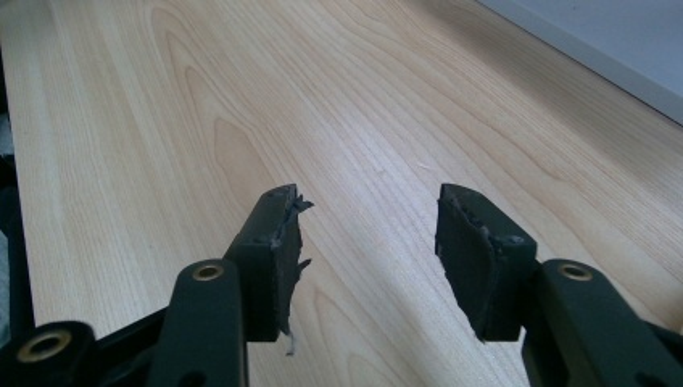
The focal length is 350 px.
Relative to the camera, the point at [366, 339] sits at a depth of 149mm.
The z-distance from the camera to the point at [374, 89] is 214mm.
The distance separating the point at [374, 89] and the point at [363, 329] is roughly 138mm.
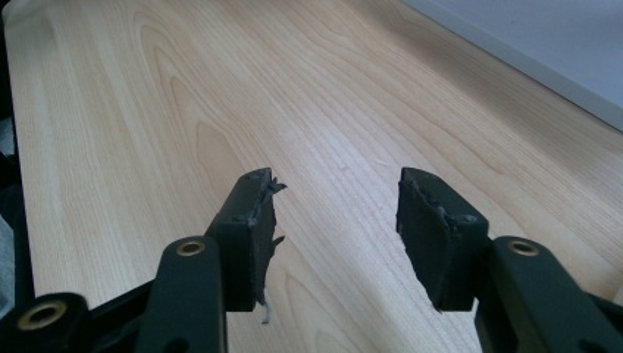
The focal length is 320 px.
Relative to the camera, the point at [91, 156] sits at a depth of 226mm.
The z-distance from the camera to the point at [128, 81] is 261mm.
The distance separating the point at [344, 46] and the point at [128, 81] is roughly 178mm.
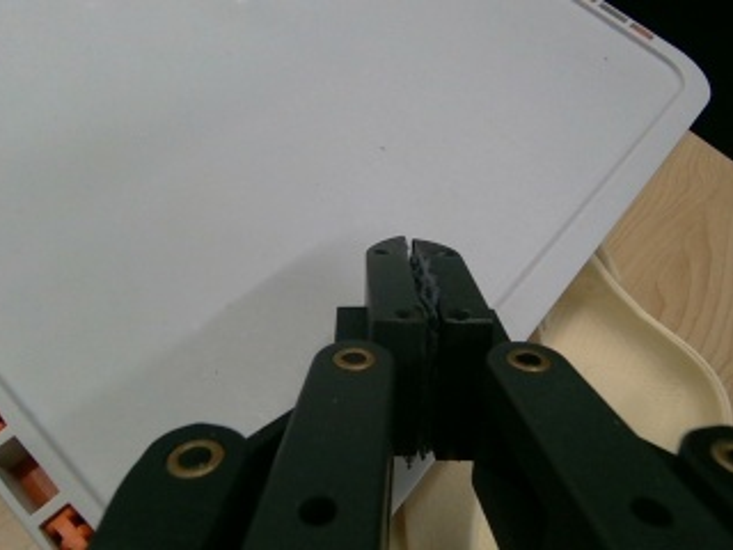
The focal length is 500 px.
Relative to the camera, the point at [358, 177] sits at a depth of 129mm.
The z-distance from the camera to the point at [278, 156] is 127mm.
The distance separating the point at [358, 177] and the point at [278, 156] is roughly 21mm.
